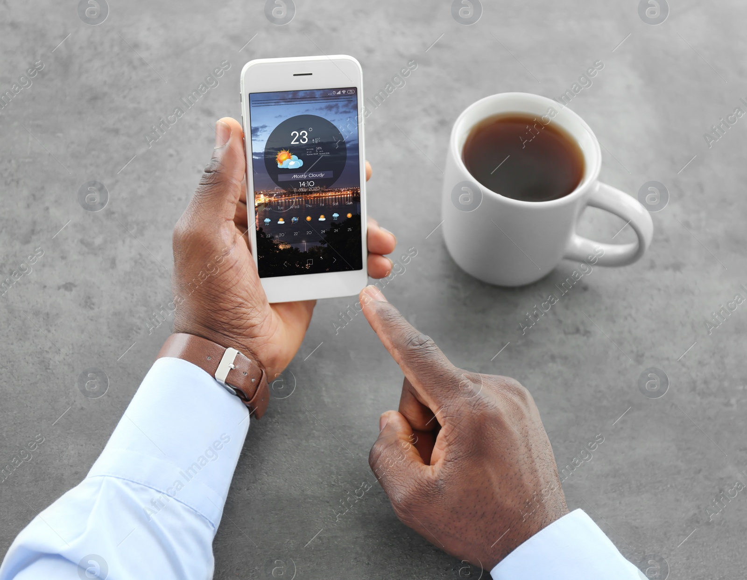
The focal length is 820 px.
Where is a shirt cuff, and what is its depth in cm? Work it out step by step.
Pixel: (179, 439)
Endpoints: (175, 499), (185, 361)
Span in the image = sqrt((185 - 175)^2 + (499 - 361)^2) = 138 px
Real span ≈ 7.2 cm
Depth = focal length * real span / span in the image = 820 * 7.2 / 138 = 42.8 cm
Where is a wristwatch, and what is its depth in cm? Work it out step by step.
Pixel: (223, 368)
Endpoints: (171, 335), (268, 396)
Span in the image = sqrt((268 - 171)^2 + (396 - 335)^2) = 115 px
Real span ≈ 6.3 cm
Depth = focal length * real span / span in the image = 820 * 6.3 / 115 = 44.9 cm
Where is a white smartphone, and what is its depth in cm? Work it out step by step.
Pixel: (306, 176)
Endpoints: (299, 57), (313, 297)
Span in the image = sqrt((313 - 299)^2 + (297 - 57)^2) = 240 px
Real span ≈ 13.8 cm
Depth = focal length * real span / span in the image = 820 * 13.8 / 240 = 47.1 cm
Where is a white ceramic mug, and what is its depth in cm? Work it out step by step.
Pixel: (530, 224)
Endpoints: (444, 179), (649, 243)
Span in the image = sqrt((649 - 444)^2 + (243 - 179)^2) = 215 px
Real span ≈ 12.1 cm
Depth = focal length * real span / span in the image = 820 * 12.1 / 215 = 46.1 cm
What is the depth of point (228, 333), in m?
0.466
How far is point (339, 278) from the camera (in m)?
0.486
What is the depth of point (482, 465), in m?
0.411
